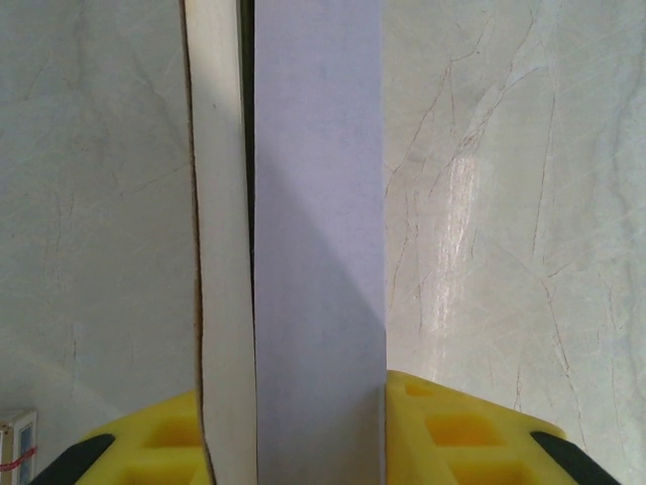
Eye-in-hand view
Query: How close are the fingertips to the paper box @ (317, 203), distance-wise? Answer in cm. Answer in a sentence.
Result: The separation between the fingertips and the paper box @ (317, 203) measures 4.6 cm.
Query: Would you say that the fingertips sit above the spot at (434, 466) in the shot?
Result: Yes.
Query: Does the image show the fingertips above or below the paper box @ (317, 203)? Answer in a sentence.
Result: The fingertips appear below the paper box @ (317, 203) in the image.
